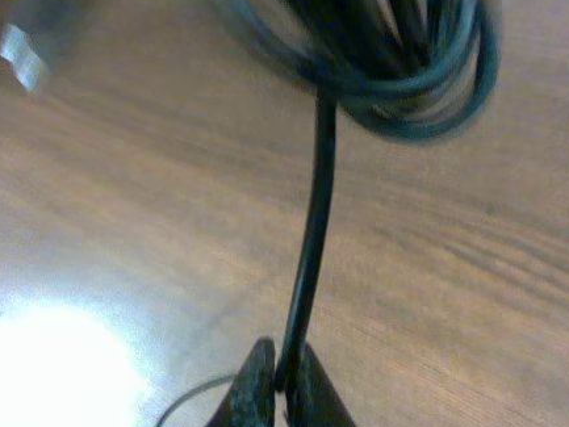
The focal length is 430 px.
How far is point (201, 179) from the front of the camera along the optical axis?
379mm

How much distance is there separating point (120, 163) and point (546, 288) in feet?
1.214

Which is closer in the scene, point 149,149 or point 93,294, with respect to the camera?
point 93,294

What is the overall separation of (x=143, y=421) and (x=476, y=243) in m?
0.273

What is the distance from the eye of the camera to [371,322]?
11.57 inches

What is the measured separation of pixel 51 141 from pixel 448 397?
0.444m

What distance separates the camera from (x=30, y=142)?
0.466m

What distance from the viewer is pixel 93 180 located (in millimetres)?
418

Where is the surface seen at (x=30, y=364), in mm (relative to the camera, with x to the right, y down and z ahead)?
(-217, 129, 366)

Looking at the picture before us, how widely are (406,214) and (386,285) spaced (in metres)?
0.054

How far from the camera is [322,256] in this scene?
0.324 meters

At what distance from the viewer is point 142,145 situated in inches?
16.32

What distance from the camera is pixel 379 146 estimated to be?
0.338 meters

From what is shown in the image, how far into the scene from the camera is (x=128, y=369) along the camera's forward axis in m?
0.337

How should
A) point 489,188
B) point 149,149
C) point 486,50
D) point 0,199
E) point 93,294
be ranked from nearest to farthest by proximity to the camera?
1. point 489,188
2. point 486,50
3. point 93,294
4. point 149,149
5. point 0,199

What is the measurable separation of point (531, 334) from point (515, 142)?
0.134m

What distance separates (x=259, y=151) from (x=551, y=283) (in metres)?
0.238

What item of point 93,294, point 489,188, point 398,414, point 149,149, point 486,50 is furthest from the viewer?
point 149,149

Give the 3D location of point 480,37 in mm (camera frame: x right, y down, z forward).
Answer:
(162, -146, 347)

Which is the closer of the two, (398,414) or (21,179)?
(398,414)

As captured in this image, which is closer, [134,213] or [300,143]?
[300,143]

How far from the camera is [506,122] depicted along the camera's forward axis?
1.027 feet

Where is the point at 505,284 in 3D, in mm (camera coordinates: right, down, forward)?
(144, 46, 276)
